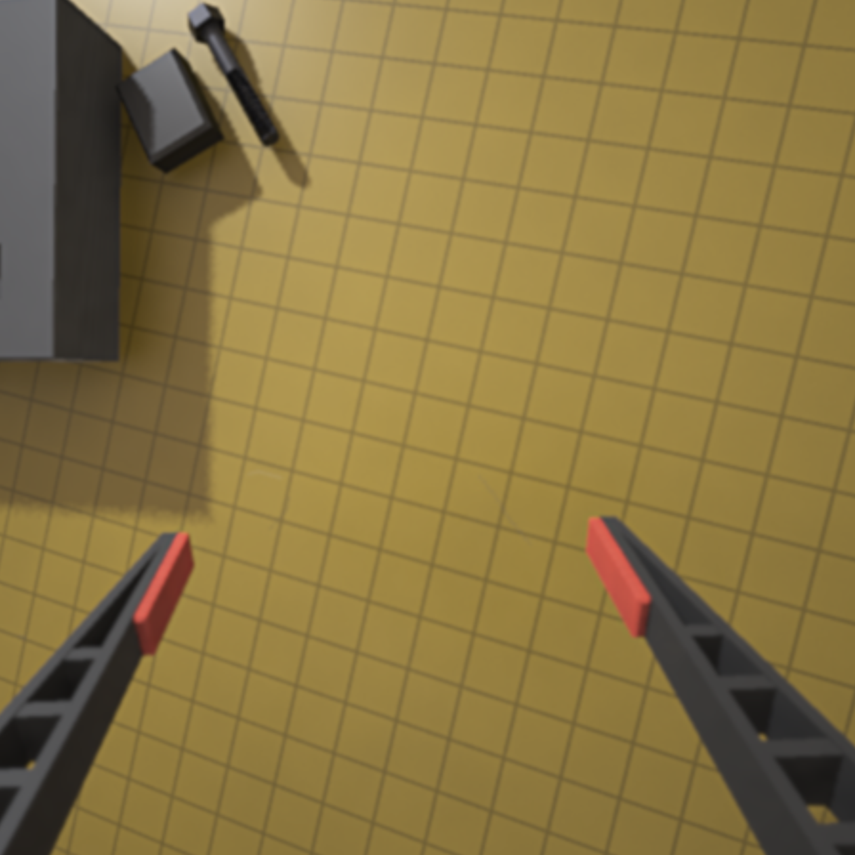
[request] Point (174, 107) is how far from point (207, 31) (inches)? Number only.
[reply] 1.0
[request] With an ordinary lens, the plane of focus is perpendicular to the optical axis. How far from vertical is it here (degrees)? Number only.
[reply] 82
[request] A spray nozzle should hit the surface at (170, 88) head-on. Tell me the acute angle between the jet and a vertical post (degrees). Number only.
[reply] 0
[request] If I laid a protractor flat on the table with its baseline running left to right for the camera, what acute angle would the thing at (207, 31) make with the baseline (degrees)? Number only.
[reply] 61
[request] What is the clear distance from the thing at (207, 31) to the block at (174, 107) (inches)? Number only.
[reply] 0.2
